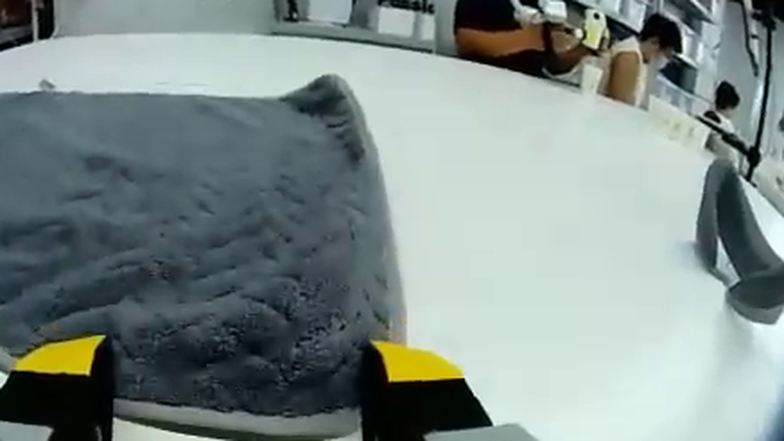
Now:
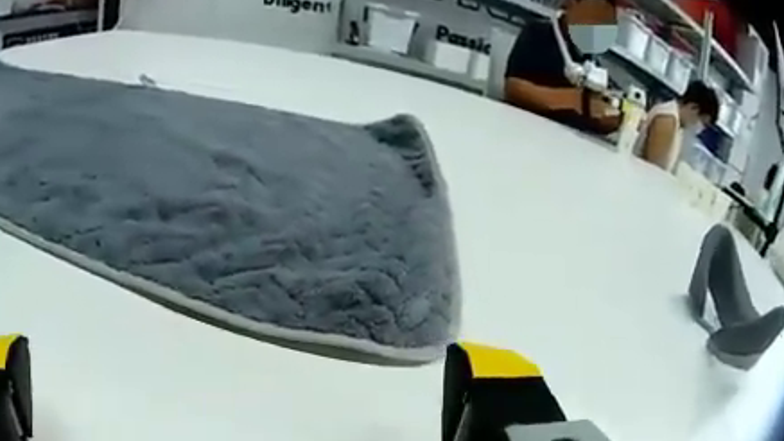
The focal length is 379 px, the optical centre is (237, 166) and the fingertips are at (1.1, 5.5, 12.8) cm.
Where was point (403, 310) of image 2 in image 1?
[299, 357]
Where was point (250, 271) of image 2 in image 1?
[87, 311]
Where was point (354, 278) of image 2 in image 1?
[221, 318]
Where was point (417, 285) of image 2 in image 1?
[325, 313]
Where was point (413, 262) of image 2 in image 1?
[321, 276]
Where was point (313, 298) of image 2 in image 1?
[157, 354]
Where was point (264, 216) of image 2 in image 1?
[121, 228]
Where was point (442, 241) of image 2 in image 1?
[370, 233]
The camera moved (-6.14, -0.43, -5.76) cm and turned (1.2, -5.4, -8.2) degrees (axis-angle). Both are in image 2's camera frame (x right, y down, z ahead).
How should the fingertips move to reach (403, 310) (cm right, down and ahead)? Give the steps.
In image 1: (299, 357)
Lens distortion: too large to triangulate
Depth ~ 16.6 cm
Right of the camera ~ 8.2 cm
Down from the camera ~ 7.2 cm
Offset = (right, down, depth) - fingertips = (8.2, 7.2, 16.6) - (1.1, 5.5, 12.8) = (7.1, 1.7, 3.8) cm
Is that point where the fingertips would close? no
